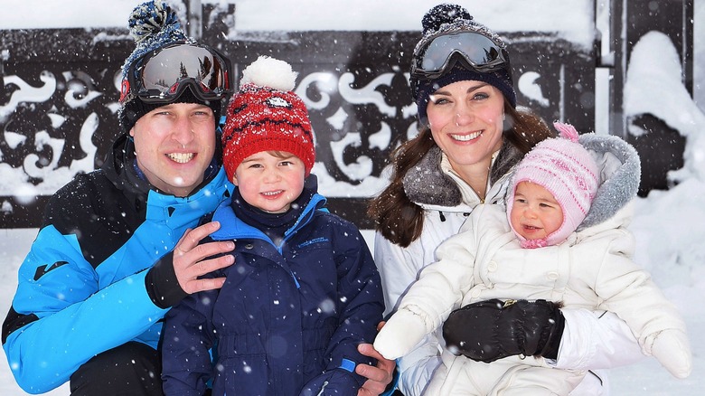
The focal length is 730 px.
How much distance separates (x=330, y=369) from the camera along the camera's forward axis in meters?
2.48

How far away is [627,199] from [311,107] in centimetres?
411

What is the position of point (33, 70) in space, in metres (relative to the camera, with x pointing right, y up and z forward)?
(-2.84, 1.13, 6.50)

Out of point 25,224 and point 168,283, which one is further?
point 25,224

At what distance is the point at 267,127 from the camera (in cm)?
264

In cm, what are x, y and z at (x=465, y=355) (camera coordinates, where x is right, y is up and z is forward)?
(39, -55, 255)

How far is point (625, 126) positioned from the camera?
6555 millimetres

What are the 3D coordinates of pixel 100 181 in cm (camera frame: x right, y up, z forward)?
(-96, 6, 279)

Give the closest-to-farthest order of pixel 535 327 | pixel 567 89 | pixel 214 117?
pixel 535 327 → pixel 214 117 → pixel 567 89

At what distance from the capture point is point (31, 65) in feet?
21.2

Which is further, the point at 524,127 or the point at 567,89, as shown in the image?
the point at 567,89

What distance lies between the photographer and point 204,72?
2830 mm

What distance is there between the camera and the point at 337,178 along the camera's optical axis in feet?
21.0

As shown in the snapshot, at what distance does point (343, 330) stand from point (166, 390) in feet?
2.04

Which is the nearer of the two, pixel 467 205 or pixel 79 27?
pixel 467 205

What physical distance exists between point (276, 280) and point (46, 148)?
477cm

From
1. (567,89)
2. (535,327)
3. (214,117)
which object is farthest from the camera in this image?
(567,89)

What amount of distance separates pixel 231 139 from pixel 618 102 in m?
4.90

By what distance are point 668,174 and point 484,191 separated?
13.7 feet

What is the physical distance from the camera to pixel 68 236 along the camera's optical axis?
2566mm

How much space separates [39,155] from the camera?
21.5 feet

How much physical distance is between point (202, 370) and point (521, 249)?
117 cm

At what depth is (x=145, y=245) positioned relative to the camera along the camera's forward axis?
2.71 m
